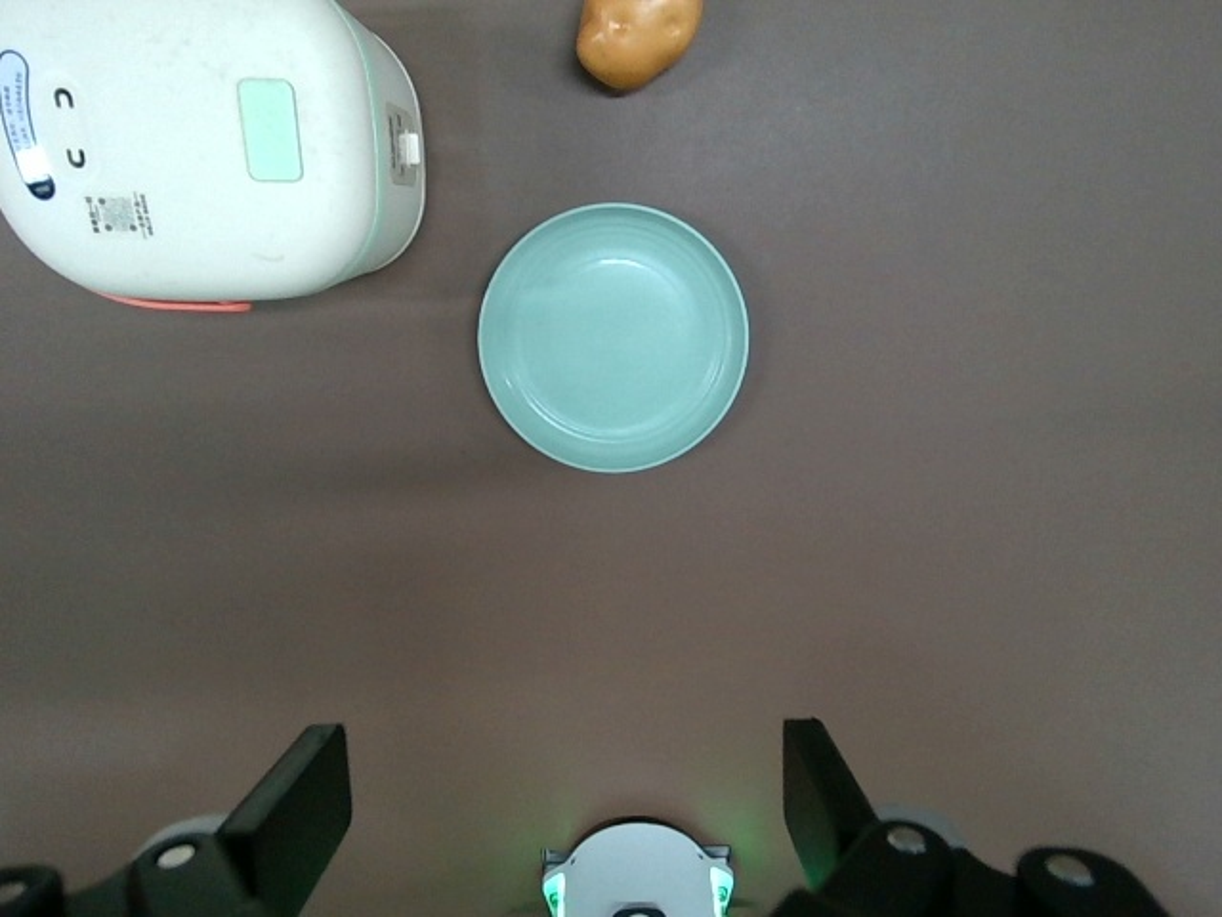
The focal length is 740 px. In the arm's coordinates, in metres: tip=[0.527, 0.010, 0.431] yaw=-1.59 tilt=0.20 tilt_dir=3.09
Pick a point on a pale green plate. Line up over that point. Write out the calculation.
Pale green plate: pixel (611, 339)
Going straight down, the gripper lands at: (611, 347)
Error right in the picture ≈ 0.000 m
Error up in the picture ≈ 0.006 m
Picture right, in the arm's axes = (cos(yaw), sin(yaw)) = (cos(-1.59), sin(-1.59)) = (-0.019, -1.000)
Picture up, in the arm's axes = (-sin(yaw), cos(yaw)) = (1.000, -0.019)
Move = error right × picture right + error up × picture up = 0.000 × (-0.019, -1.000) + 0.006 × (1.000, -0.019) = (0.006, 0.000) m
Goal = tip + move = (0.527, 0.010) + (0.006, 0.000) = (0.533, 0.010) m
Distance to move = √(0.006² + 0.000²) = 0.006 m
Lined up already (within 0.02 m)? 0.006 < 0.02, so yes
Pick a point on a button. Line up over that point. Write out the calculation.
Button: pixel (273, 130)
Going straight down, the gripper lands at: (611, 347)
Error right in the picture ≈ -0.153 m
Error up in the picture ≈ 0.139 m
Picture right, in the arm's axes = (cos(yaw), sin(yaw)) = (cos(-1.59), sin(-1.59)) = (-0.019, -1.000)
Picture up, in the arm's axes = (-sin(yaw), cos(yaw)) = (1.000, -0.019)
Move = error right × picture right + error up × picture up = -0.153 × (-0.019, -1.000) + 0.139 × (1.000, -0.019) = (0.142, 0.150) m
Goal = tip + move = (0.527, 0.010) + (0.142, 0.150) = (0.669, 0.160) m
Distance to move = √(0.142² + 0.150²) = 0.207 m
Lined up already (within 0.02 m)? 0.207 ≥ 0.02, so no
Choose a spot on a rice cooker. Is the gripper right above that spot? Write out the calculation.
Rice cooker: pixel (193, 155)
Going straight down, the gripper lands at: (611, 347)
Error right in the picture ≈ -0.192 m
Error up in the picture ≈ 0.128 m
Picture right, in the arm's axes = (cos(yaw), sin(yaw)) = (cos(-1.59), sin(-1.59)) = (-0.019, -1.000)
Picture up, in the arm's axes = (-sin(yaw), cos(yaw)) = (1.000, -0.019)
Move = error right × picture right + error up × picture up = -0.192 × (-0.019, -1.000) + 0.128 × (1.000, -0.019) = (0.132, 0.190) m
Goal = tip + move = (0.527, 0.010) + (0.132, 0.190) = (0.659, 0.200) m
Distance to move = √(0.132² + 0.190²) = 0.231 m
Lined up (within 0.02 m)? 0.231 ≥ 0.02, so no
